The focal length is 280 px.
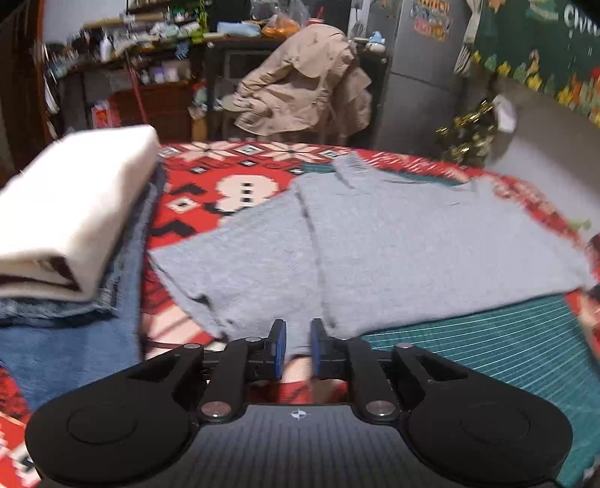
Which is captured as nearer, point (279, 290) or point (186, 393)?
point (186, 393)

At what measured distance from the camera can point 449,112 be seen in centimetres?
135.1

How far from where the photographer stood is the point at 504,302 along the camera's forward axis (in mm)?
206

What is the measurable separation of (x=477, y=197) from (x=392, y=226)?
20.5cm

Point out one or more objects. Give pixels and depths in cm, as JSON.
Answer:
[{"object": "folded cream garment", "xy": [75, 210], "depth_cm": 13.0}, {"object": "grey T-shirt", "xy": [412, 244], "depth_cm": 24.8}]

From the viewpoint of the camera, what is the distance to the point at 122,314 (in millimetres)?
145

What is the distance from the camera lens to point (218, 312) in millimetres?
173

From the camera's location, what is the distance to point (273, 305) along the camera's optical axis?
7.21 inches

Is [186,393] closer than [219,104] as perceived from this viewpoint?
Yes

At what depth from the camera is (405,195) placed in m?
0.311

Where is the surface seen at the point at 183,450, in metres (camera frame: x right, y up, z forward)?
(-0.024, -0.039, 0.044)

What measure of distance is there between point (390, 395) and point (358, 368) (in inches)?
0.68

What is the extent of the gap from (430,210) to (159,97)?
163.7 cm

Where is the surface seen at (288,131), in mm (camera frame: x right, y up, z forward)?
(-35, 445, 878)

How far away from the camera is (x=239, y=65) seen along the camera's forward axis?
1.408m

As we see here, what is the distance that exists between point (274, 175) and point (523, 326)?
12.88 inches

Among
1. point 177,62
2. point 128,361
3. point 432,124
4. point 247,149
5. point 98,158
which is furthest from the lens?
point 432,124

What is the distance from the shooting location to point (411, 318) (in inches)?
7.33
